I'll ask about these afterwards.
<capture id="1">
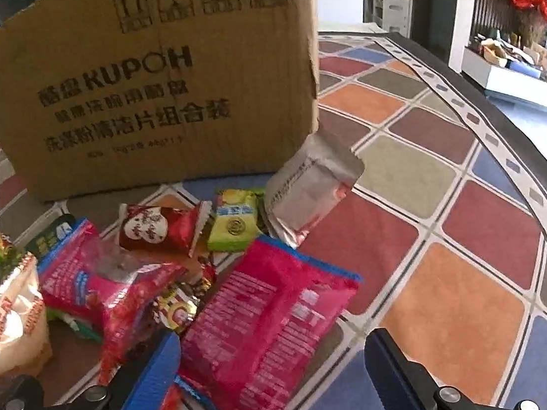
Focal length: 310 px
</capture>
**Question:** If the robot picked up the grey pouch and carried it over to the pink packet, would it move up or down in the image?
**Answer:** down

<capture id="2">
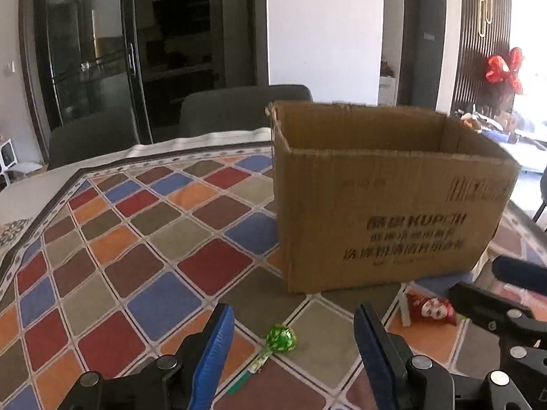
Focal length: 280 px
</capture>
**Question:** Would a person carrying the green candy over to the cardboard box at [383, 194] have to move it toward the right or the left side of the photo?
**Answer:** right

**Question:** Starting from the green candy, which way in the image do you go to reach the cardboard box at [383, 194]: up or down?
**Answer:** up

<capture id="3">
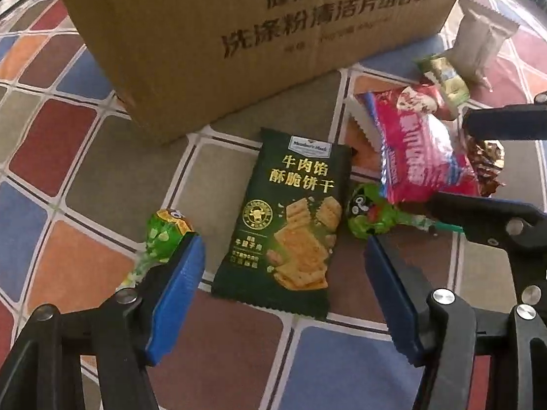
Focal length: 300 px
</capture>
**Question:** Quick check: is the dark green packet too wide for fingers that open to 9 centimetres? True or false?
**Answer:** false

